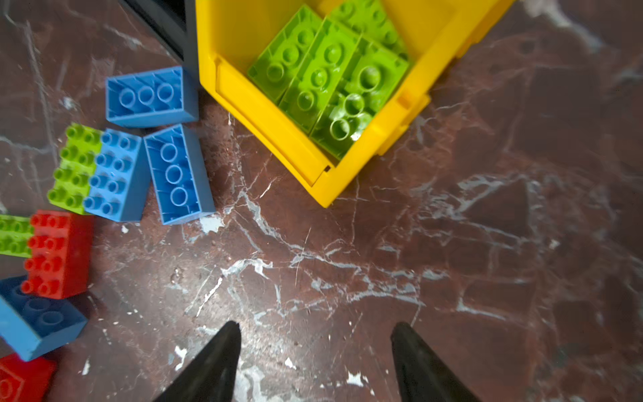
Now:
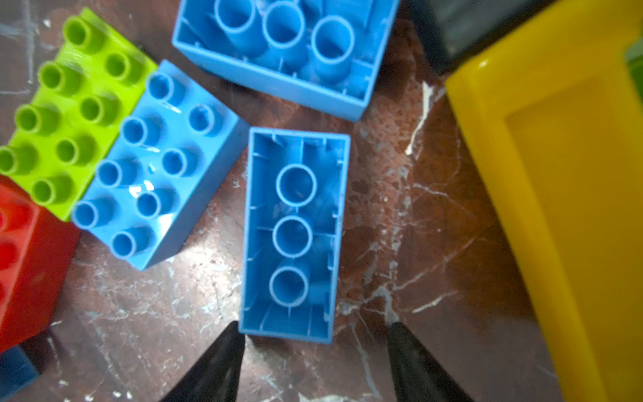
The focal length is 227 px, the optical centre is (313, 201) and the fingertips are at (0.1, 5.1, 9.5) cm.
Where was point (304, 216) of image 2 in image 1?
[176, 163]
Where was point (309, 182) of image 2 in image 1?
[173, 149]
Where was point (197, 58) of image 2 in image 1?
[118, 121]
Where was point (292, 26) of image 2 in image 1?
[149, 94]
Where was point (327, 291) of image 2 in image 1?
[194, 190]
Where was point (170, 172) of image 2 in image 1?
[118, 170]
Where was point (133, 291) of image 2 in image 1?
[124, 249]
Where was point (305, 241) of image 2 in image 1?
[179, 174]
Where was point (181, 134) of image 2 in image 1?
[120, 154]
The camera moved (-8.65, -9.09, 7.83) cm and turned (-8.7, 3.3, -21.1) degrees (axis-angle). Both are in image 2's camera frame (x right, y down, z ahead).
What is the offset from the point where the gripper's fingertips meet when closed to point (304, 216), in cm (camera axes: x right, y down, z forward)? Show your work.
In image 1: (176, 163)
Lens distortion: small
Without the rotation = (176, 163) rotated by (8.7, -3.3, 21.1) degrees = (181, 70)
Disparity in y = 70 − 216 = -146 px
Pixels from centre = 70 − 201 = -131 px
Depth = (focal length × move down − pixels from centre × move ahead) / disparity = (227 × (-9.09) − (-131) × 7.83) / (-146) = (-2063.43 − (-1025.73)) / (-146) = -1037.7 / (-146) = 7.1 cm
Right of the camera = (x − centre x) × depth / focal length = (304 − 313) × 7.1 / 227 = -0.3 cm
Down from the camera = (y − centre y) × depth / focal length = (216 − 201) × 7.1 / 227 = 0.5 cm
From the fingertips = (right, down, depth) − fingertips = (-0.3, 0.5, 7.1) − (0.1, 5.1, 9.5) = (-0.4, -4.6, -2.4) cm
Between the fingers? no
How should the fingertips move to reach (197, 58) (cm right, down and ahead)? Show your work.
In image 1: (118, 121)
Lens distortion: small
Without the rotation = (118, 121) rotated by (8.7, -3.3, 21.1) degrees = (129, -5)
Disparity in x = 129 − 197 = -68 px
Pixels from centre = 129 − 313 = -184 px
Depth = (focal length × move right − pixels from centre × move ahead) / disparity = (227 × (-8.65) − (-184) × 7.83) / (-68) = (-1963.55 − (-1440.72)) / (-68) = -522.83 / (-68) = 7.7 cm
Right of the camera ≈ -3.9 cm
Down from the camera ≈ -4.5 cm
From the fingertips = (right, down, depth) − fingertips = (-3.9, -4.5, 7.7) − (0.1, 5.1, 9.5) = (-4.0, -9.6, -1.8) cm
Between the fingers? no
